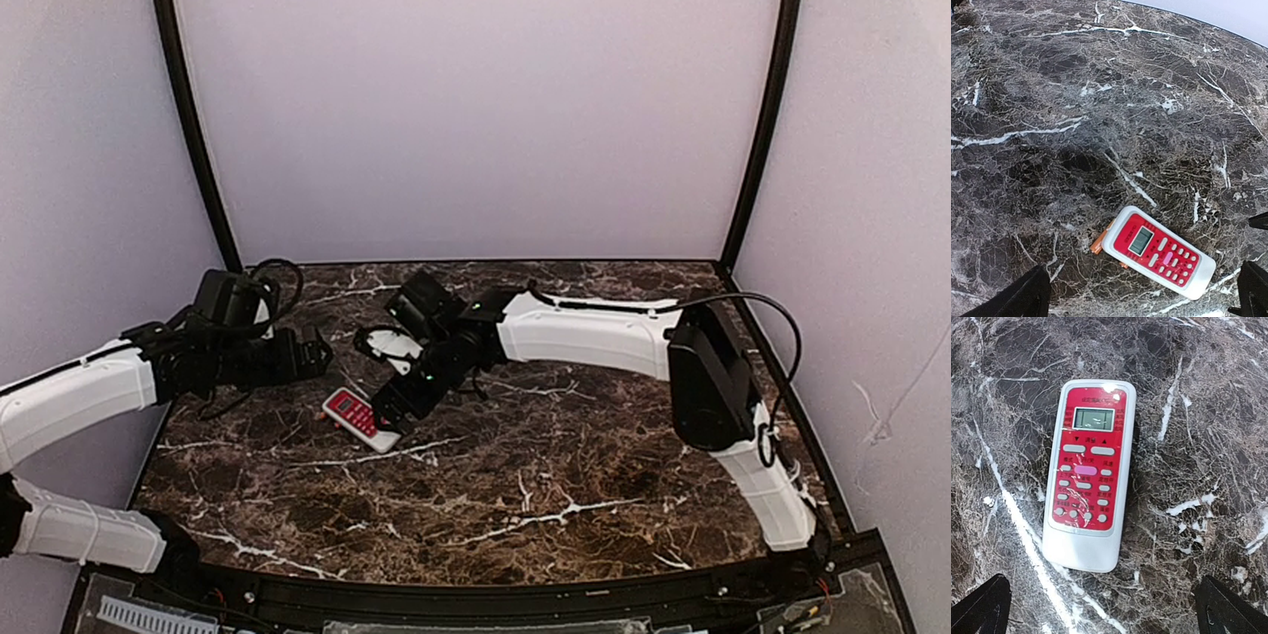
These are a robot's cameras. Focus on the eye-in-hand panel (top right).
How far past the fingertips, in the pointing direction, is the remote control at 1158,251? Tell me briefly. 9.7 cm or so.
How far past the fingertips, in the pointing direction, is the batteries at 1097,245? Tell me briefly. 9.8 cm or so.
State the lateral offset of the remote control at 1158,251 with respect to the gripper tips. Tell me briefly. Probably 1.6 cm to the right.
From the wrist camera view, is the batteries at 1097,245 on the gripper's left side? yes
